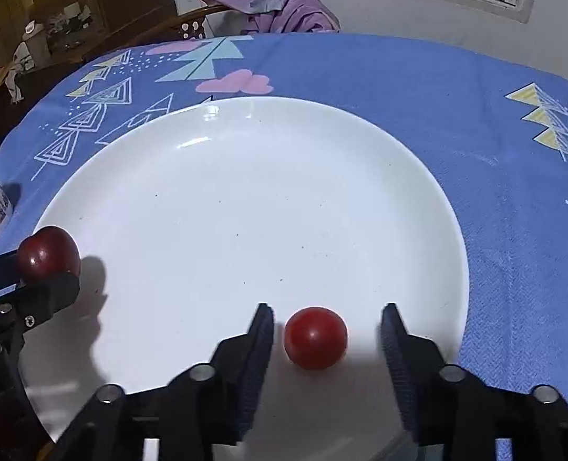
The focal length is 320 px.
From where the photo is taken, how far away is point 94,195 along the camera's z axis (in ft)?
0.673

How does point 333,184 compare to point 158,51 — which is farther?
point 158,51

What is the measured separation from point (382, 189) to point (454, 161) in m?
0.086

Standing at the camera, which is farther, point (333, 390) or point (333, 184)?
point (333, 184)

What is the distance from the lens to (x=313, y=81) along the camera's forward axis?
304 millimetres

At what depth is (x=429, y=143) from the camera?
0.237m

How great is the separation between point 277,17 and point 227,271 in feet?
2.813

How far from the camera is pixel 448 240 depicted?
0.142 meters

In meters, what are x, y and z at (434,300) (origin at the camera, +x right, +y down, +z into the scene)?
(0.067, 0.032, 0.133)

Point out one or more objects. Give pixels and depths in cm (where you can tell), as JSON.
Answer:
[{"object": "plum", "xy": [47, 257]}, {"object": "small red tomato", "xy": [315, 337], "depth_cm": 12.7}]

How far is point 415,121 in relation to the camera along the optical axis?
0.838 ft

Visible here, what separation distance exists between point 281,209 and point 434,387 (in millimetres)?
146

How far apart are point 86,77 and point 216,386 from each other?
0.530 metres

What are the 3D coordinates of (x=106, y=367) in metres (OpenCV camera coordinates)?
(-0.099, 0.073, 0.145)

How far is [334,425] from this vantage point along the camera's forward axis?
11.8cm

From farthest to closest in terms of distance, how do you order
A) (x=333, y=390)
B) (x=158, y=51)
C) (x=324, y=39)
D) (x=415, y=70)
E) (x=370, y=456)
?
(x=158, y=51), (x=324, y=39), (x=415, y=70), (x=333, y=390), (x=370, y=456)

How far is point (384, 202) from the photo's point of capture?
18.2 cm

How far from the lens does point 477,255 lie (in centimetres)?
17.1
